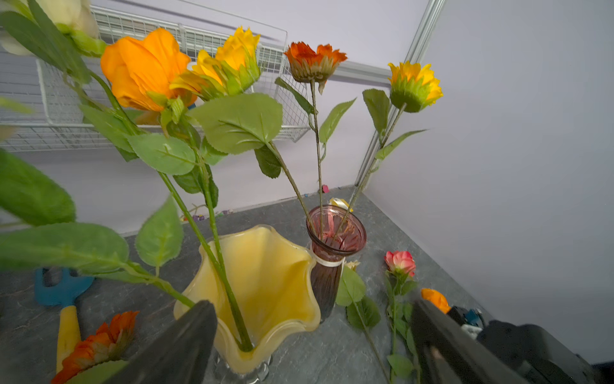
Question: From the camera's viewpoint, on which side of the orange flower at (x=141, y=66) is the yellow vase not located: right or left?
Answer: left

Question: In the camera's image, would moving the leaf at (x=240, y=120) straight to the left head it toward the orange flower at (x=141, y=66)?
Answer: yes

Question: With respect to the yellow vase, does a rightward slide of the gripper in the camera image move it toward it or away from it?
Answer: away from it

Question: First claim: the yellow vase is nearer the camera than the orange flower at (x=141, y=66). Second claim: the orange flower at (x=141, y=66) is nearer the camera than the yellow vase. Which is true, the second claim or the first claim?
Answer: the second claim

